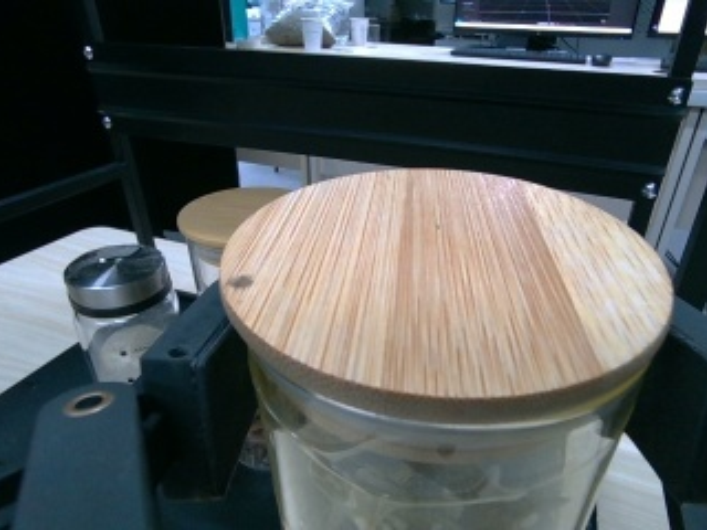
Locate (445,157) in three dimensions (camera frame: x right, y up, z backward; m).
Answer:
(0.058, 0.067, -0.296)

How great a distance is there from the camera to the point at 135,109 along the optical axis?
14.49 inches

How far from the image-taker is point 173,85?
1.133 ft

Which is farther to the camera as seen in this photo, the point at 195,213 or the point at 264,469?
the point at 264,469

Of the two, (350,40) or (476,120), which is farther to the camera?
(350,40)

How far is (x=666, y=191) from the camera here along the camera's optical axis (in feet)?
4.35

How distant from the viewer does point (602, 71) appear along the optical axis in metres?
0.24

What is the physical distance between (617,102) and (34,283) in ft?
1.77

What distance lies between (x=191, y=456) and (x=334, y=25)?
1935 millimetres

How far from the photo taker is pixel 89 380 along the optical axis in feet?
1.18

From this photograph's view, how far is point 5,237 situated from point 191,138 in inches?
38.10

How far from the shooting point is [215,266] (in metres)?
0.23

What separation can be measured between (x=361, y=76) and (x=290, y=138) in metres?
0.07

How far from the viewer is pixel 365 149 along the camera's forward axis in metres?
0.31

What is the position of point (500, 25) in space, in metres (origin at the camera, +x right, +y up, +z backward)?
(0.499, 0.813, -1.592)

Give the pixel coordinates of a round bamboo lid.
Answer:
(447, 274)

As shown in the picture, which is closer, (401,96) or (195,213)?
(195,213)

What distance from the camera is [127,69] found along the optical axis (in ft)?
1.16
